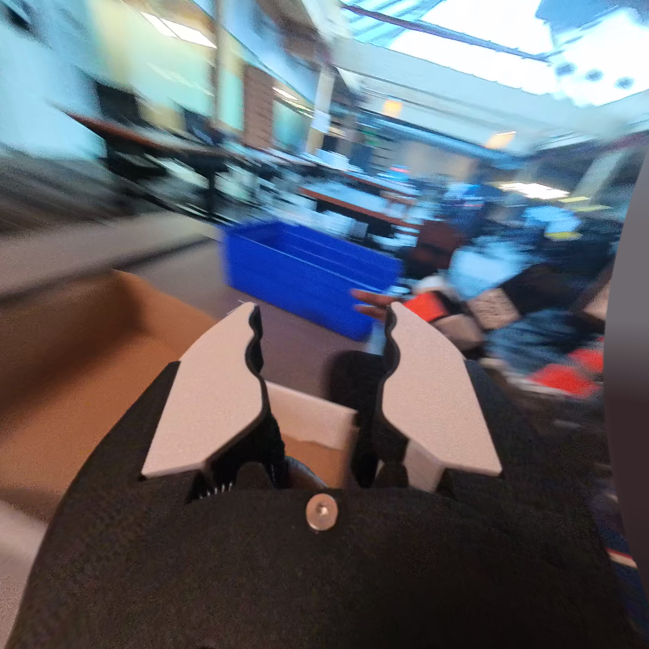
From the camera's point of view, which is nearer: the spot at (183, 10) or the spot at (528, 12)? spot at (528, 12)
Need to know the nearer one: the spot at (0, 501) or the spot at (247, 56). spot at (0, 501)
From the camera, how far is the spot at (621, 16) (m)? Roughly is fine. 2.8
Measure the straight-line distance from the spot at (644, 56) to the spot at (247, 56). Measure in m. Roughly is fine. 5.3
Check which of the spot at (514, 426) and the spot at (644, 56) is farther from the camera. spot at (644, 56)
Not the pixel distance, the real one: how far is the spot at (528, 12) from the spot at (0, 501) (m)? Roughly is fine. 5.5
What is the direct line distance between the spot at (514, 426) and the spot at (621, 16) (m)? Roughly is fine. 5.1
